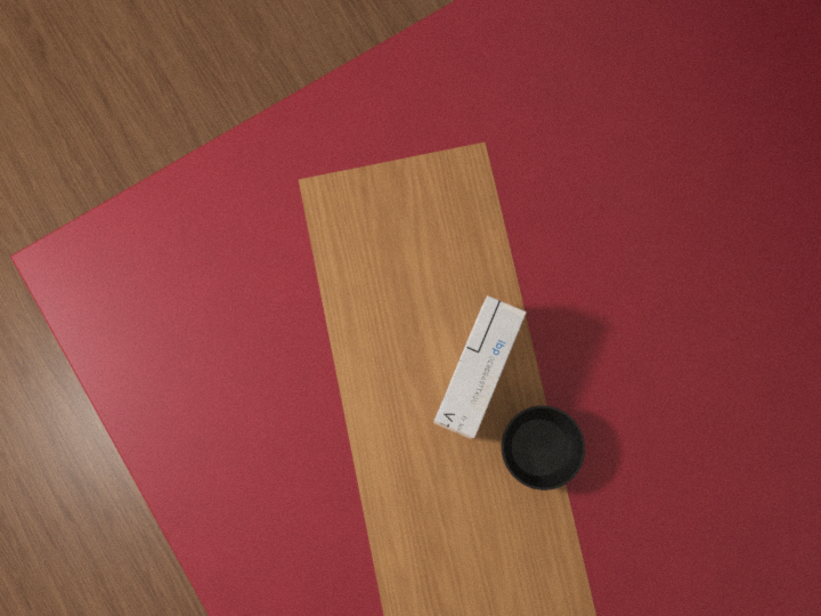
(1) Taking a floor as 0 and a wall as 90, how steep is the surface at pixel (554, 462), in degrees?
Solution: 1°
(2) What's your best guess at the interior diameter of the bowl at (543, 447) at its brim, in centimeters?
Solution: 7.8 cm
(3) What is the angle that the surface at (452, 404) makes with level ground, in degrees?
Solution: 0°
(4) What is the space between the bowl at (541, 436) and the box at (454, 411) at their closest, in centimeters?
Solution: 2.7 cm
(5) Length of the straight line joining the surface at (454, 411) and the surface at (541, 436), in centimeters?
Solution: 11.5 cm
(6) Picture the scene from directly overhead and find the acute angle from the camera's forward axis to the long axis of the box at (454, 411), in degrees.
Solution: 23°
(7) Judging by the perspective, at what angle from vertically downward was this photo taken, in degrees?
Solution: 9°
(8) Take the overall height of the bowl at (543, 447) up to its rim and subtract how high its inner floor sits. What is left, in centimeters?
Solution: 2.4 cm
